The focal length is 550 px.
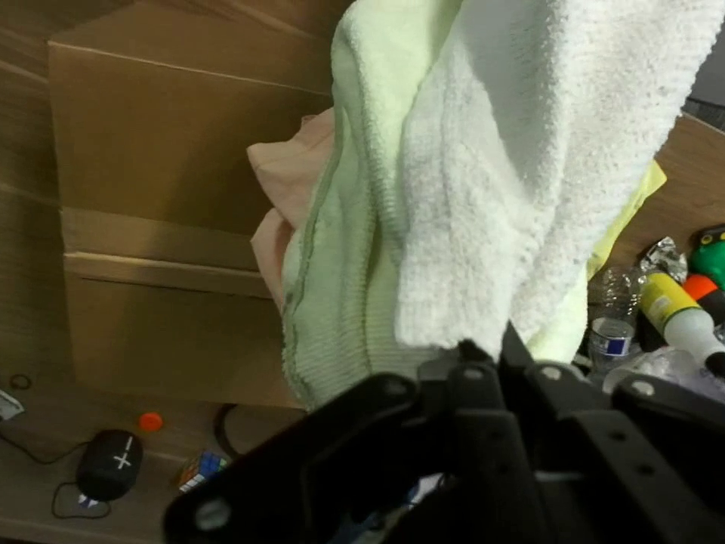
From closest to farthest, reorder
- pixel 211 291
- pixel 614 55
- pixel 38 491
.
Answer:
pixel 614 55, pixel 211 291, pixel 38 491

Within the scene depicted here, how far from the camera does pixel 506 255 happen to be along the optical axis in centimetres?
15.2

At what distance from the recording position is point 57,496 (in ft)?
3.493

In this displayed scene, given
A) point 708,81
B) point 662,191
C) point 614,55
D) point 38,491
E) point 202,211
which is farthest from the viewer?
point 38,491

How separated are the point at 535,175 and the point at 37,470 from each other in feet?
3.760

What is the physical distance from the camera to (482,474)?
0.087 metres

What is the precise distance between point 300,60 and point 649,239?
60.5cm

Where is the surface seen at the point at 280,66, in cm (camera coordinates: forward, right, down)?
(50.6, -7.4, -18.6)

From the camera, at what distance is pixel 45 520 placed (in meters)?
1.100

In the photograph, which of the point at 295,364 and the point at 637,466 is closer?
the point at 637,466

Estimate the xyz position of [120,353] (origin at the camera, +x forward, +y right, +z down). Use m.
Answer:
(0.572, -0.246, 0.084)

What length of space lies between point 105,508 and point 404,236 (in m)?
1.163

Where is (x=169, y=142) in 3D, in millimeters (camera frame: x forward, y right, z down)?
(466, -160, -107)

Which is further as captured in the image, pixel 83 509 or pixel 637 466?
pixel 83 509

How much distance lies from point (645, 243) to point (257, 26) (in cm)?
64.0

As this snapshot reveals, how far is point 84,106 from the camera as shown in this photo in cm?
44.7

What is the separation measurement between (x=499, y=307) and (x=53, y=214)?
0.780 metres

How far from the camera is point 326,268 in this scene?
0.173 m

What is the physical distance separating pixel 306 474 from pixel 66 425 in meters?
1.037

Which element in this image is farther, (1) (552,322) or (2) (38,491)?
(2) (38,491)

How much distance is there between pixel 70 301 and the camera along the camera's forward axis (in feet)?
1.760

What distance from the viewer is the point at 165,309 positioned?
54.7cm

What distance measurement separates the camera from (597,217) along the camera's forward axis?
0.161 metres
